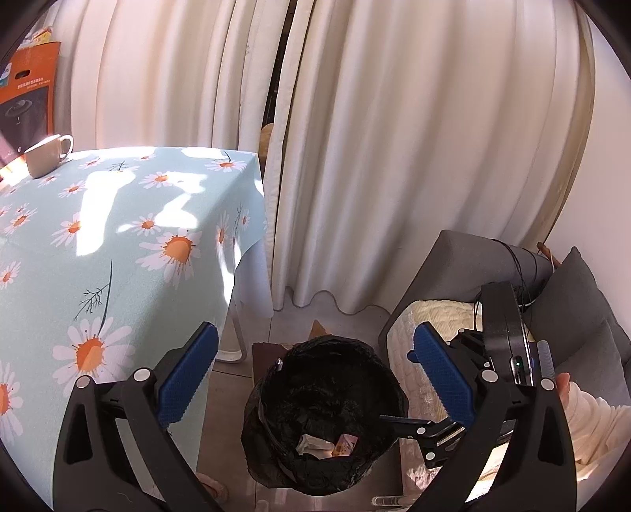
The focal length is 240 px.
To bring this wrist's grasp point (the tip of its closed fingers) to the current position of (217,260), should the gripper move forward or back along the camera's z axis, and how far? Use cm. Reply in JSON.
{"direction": "forward", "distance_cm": 13.0}

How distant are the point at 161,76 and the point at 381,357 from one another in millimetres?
1279

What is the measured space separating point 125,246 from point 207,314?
11.8 cm

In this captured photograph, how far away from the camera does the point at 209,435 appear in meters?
0.563

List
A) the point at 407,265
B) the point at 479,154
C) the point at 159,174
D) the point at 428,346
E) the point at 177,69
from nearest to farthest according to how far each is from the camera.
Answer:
the point at 428,346 → the point at 159,174 → the point at 177,69 → the point at 479,154 → the point at 407,265

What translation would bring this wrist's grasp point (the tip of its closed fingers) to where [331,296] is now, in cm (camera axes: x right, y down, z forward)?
(8.1, 16.0, 104.3)

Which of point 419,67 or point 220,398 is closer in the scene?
point 419,67

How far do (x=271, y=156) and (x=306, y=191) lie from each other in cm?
16.5

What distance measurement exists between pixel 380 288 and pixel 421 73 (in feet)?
2.949

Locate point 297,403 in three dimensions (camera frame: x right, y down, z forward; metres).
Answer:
(-0.038, 0.316, 0.453)

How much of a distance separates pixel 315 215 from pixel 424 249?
46.1 centimetres

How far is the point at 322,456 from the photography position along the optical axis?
1.119 feet

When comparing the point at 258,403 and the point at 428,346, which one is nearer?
the point at 428,346

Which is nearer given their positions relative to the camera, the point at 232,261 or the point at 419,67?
the point at 232,261

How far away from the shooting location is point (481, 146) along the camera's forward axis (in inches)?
25.10

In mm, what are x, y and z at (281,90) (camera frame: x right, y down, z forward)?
(-94, -474, 572)

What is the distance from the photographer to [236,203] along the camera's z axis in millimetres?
319

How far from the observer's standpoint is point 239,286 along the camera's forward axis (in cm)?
55.0

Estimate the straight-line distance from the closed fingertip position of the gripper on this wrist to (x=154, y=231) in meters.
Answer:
0.152

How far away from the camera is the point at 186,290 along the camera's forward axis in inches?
6.80

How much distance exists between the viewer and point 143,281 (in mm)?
131

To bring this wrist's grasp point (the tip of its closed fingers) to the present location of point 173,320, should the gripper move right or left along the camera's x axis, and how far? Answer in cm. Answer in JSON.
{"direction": "left", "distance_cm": 10.1}

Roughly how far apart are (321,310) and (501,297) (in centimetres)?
97.9

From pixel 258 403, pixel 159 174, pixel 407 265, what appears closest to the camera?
pixel 159 174

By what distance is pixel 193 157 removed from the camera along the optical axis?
33.6 cm

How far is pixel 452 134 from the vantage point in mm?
650

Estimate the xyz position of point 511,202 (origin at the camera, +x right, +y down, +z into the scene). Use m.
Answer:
(0.800, -0.220, 0.728)
